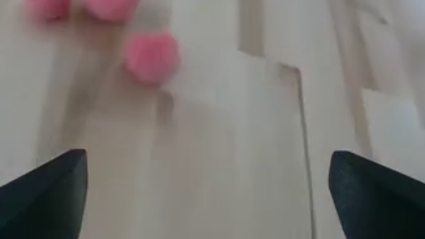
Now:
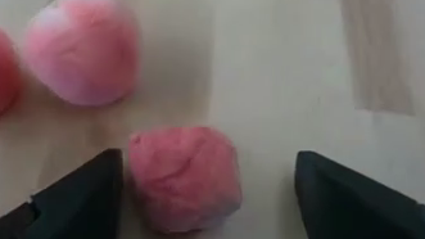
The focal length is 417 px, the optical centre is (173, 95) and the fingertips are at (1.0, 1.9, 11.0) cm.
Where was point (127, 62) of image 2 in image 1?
[135, 2]
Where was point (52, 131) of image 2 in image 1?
[86, 32]
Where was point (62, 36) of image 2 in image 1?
out of view
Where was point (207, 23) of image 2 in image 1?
out of view
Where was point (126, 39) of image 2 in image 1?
out of view
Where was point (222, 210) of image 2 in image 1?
[172, 70]
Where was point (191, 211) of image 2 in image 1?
[157, 70]
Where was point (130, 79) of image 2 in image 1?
[132, 11]
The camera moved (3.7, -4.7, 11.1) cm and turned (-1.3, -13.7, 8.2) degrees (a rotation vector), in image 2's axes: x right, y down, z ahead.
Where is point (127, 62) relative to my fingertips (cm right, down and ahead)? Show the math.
Same point in image 1: (135, 2)
Lens distortion: small
Corrected for the turn = (135, 2) rotated by (1.3, 13.7, -8.2) degrees = (221, -9)
Parallax in x = 221 - 127 = 94 px
Pixels from centre = 221 - 173 = 48 px
Depth = (focal length * move right - pixels from centre * move ahead) / parallax = (417 * 3.7 - 48 * 11.1) / 94 = (1542.9 - 532.8) / 94 = 1010.1 / 94 = 10.7 cm
Right of the camera = (x - centre x) * depth / focal length = (127 - 173) * 10.7 / 417 = -1.2 cm
Down from the camera = (y - centre y) * depth / focal length = (62 - 95) * 10.7 / 417 = -0.8 cm
From the fingertips = (right, down, depth) - fingertips = (-1.2, -0.8, 10.7) - (1.0, 1.9, 11.0) = (-2.2, -2.7, -0.3) cm
If I closed now, would that point be between the fingertips? no
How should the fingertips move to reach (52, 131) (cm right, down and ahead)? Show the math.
Same point in image 1: (86, 32)
Lens distortion: small
Corrected for the turn = (86, 32) rotated by (1.3, 13.7, -8.2) degrees = (178, 30)
Parallax in x = 178 - 52 = 126 px
Pixels from centre = 178 - 173 = 5 px
Depth = (focal length * move right - pixels from centre * move ahead) / parallax = (417 * 3.7 - 5 * 11.1) / 126 = (1542.9 - 55.5) / 126 = 1487.4 / 126 = 11.8 cm
Right of the camera = (x - centre x) * depth / focal length = (52 - 173) * 11.8 / 417 = -3.4 cm
Down from the camera = (y - centre y) * depth / focal length = (131 - 95) * 11.8 / 417 = 1.0 cm
From the fingertips = (right, down, depth) - fingertips = (-3.4, 1.0, 11.8) - (1.0, 1.9, 11.0) = (-4.4, -0.9, 0.8) cm
If I closed now, would that point be between the fingertips? maybe
